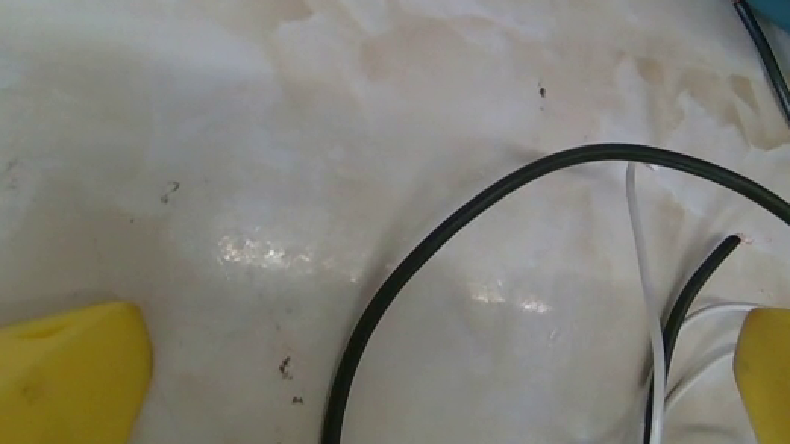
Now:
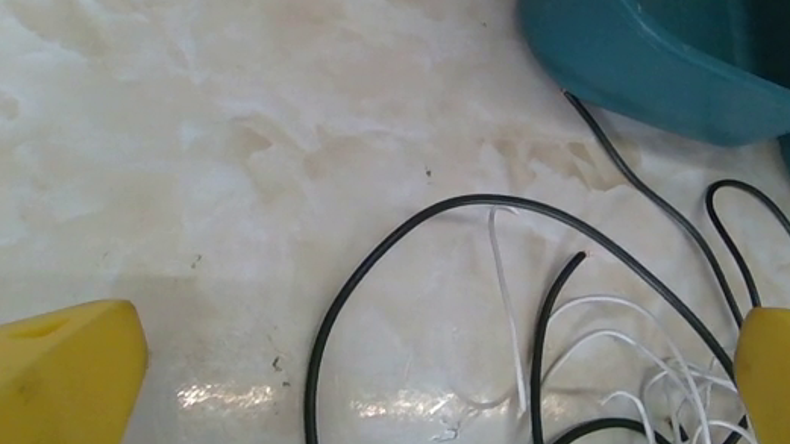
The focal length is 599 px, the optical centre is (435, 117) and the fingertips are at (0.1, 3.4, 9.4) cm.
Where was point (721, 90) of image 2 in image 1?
out of view
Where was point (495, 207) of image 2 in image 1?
[636, 164]
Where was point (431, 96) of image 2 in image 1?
out of view
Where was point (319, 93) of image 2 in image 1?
out of view
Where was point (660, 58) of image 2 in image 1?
out of view
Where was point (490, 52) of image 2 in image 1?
out of view
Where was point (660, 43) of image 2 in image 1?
out of view
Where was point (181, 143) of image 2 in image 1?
out of view
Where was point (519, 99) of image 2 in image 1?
[676, 1]
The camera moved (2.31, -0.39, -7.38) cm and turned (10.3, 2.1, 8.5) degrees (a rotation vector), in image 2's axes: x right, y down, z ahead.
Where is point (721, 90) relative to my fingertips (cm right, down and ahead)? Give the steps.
Match in image 1: out of view, so can't triangulate
Estimated depth ~ 21.0 cm
Right of the camera = (x - centre x) * depth / focal length = (721 - 435) * 21.0 / 599 = 10.0 cm
Down from the camera = (y - centre y) * depth / focal length = (90 - 117) * 21.0 / 599 = -0.9 cm
Offset = (right, down, depth) - fingertips = (10.0, -0.9, 21.0) - (0.1, 3.4, 9.4) = (9.9, -4.3, 11.6) cm
Between the fingers? no
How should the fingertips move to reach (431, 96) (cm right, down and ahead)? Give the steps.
Match in image 1: out of view, so can't triangulate
Estimated depth ~ 22.6 cm
Right of the camera = (x - centre x) * depth / focal length = (431 - 435) * 22.6 / 599 = -0.2 cm
Down from the camera = (y - centre y) * depth / focal length = (96 - 117) * 22.6 / 599 = -0.8 cm
Offset = (right, down, depth) - fingertips = (-0.2, -0.8, 22.6) - (0.1, 3.4, 9.4) = (-0.3, -4.2, 13.2) cm
Between the fingers? no
